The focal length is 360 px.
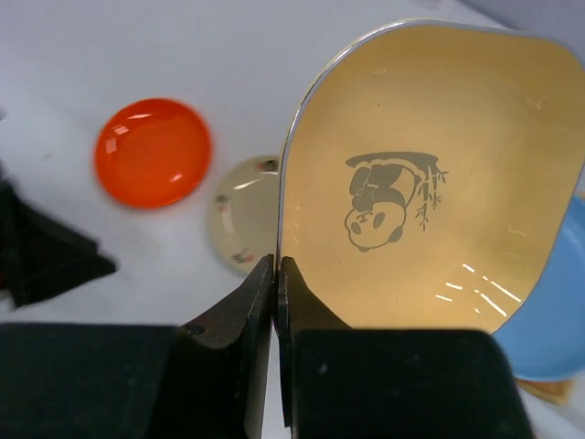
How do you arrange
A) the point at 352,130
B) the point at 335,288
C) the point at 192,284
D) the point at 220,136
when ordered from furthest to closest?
the point at 220,136 → the point at 192,284 → the point at 335,288 → the point at 352,130

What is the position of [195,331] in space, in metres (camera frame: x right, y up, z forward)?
(-0.020, -0.021, 0.071)

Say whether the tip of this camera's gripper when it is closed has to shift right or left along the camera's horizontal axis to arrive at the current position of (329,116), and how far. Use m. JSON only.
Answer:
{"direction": "right", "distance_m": 0.022}

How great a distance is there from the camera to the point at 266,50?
1.658 feet

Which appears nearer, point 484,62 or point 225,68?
point 484,62

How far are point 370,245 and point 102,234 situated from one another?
377 millimetres

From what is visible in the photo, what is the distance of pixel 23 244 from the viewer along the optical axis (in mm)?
273

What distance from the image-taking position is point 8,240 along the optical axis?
0.856ft

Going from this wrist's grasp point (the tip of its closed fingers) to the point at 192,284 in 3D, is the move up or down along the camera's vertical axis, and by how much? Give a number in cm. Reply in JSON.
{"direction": "down", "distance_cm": 5.5}

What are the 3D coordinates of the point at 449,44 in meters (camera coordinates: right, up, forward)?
(0.069, 0.079, 0.156)

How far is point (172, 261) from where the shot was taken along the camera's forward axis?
1.422 feet

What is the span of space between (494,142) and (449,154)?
2.8 centimetres

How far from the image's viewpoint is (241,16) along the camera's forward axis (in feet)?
1.708

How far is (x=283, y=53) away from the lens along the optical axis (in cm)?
50.4

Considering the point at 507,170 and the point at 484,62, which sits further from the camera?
the point at 507,170

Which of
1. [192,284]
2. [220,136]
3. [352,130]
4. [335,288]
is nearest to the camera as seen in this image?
[352,130]

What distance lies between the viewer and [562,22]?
0.474 metres

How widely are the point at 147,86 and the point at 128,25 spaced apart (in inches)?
4.38

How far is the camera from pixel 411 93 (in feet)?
0.544

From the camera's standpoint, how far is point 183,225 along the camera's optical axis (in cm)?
44.4

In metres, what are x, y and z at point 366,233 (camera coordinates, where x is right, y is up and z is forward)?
(0.038, -0.004, 0.185)

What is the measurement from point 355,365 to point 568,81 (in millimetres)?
203

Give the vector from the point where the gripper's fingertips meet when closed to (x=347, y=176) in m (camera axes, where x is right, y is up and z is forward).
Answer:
(0.032, 0.040, 0.021)

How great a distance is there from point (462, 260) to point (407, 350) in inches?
7.81

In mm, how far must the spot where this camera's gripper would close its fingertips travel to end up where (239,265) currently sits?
281

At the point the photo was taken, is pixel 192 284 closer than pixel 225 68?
Yes
